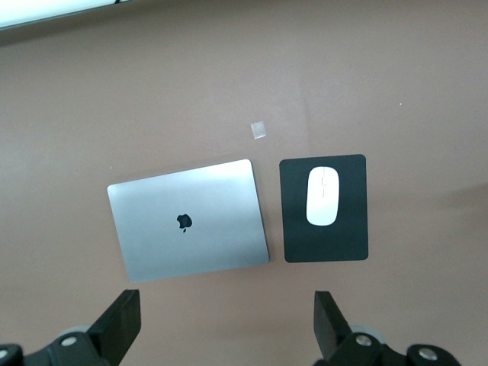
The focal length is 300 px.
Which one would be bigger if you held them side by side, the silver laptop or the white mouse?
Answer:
silver laptop
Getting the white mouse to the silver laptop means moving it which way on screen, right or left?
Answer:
left
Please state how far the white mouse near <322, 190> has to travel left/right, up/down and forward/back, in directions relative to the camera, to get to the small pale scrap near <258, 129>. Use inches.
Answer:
left by 4.9, up by 4.6, forward by 0.1
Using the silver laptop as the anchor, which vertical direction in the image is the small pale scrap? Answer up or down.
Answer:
up
